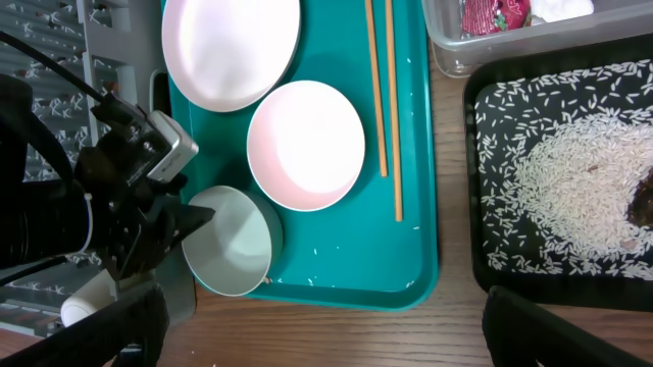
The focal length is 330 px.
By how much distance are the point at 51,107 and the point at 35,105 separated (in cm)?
3.1

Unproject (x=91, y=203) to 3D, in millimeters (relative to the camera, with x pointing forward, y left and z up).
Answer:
(248, 175, -16)

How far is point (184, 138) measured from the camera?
0.835ft

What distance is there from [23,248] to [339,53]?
0.29 m

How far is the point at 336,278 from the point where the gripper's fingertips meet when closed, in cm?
27.0

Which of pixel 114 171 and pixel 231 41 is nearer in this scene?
pixel 114 171

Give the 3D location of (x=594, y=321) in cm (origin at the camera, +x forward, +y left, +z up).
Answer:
(26.9, -22.2, -11.5)

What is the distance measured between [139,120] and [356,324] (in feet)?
0.94

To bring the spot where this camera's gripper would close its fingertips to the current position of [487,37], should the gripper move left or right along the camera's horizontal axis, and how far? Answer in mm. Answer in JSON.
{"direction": "right", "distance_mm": 96}

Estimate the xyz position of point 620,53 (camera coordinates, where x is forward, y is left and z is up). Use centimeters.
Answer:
(24.1, -21.8, 9.5)

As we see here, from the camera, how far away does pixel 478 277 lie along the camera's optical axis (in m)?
0.30

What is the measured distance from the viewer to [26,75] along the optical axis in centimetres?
48.8

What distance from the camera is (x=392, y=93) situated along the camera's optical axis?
1.020ft

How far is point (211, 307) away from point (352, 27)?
380 millimetres

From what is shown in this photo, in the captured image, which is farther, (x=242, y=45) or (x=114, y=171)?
(x=242, y=45)

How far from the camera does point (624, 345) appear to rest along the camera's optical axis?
10.36 inches

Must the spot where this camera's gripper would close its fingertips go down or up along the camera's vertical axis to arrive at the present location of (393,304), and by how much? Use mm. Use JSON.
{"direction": "down", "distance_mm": 84}

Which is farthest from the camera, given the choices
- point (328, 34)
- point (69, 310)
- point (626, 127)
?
point (69, 310)

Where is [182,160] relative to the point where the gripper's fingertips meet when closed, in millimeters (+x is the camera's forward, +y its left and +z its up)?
(179, 117, 53)

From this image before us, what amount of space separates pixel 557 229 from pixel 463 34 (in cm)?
17.8

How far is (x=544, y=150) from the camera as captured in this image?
0.27 metres

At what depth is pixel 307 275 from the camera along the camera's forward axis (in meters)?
0.37

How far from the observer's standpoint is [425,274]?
31.3 cm

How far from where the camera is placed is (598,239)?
26.1cm

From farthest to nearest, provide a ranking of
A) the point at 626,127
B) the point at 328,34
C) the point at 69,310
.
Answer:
the point at 69,310
the point at 328,34
the point at 626,127

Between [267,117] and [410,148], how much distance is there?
14.2cm

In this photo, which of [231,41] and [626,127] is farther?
[231,41]
